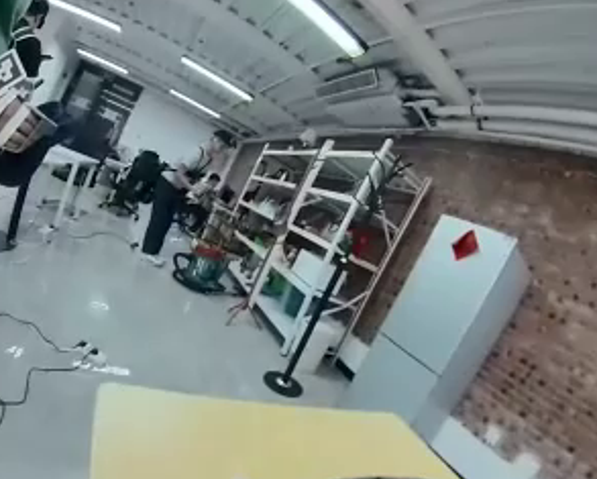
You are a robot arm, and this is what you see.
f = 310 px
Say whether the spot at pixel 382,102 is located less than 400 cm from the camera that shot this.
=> Yes.
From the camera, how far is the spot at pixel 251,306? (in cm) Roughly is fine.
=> ~308 cm.
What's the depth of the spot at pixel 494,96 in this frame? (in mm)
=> ~2368 mm.
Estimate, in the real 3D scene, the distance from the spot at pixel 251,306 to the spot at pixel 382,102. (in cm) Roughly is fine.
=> ~244 cm.
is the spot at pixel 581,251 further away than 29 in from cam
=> Yes.
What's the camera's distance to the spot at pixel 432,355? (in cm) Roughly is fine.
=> ~142 cm.
